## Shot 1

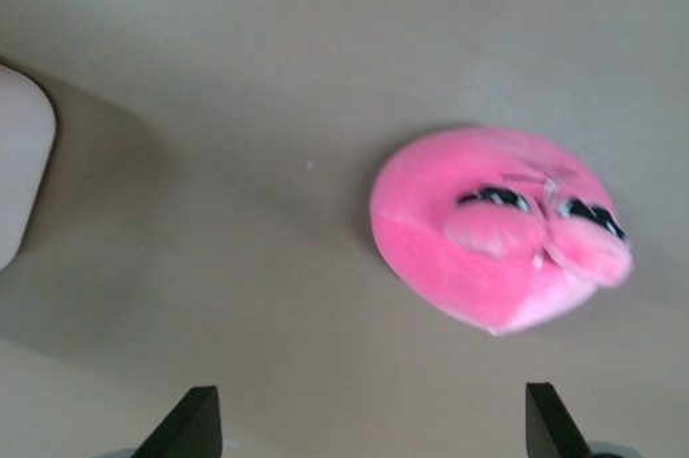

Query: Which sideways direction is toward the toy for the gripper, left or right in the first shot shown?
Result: Right.
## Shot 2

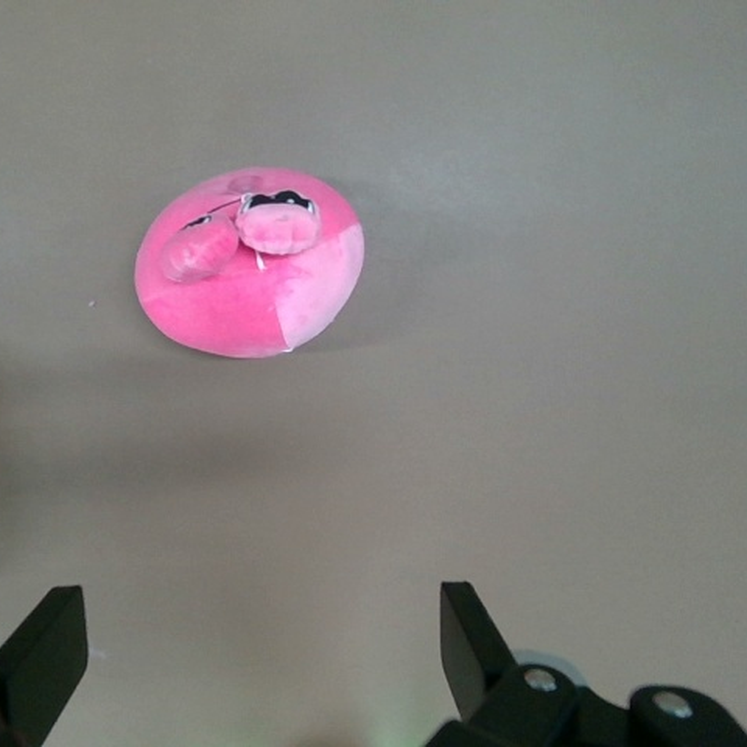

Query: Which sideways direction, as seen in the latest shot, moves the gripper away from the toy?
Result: Right.
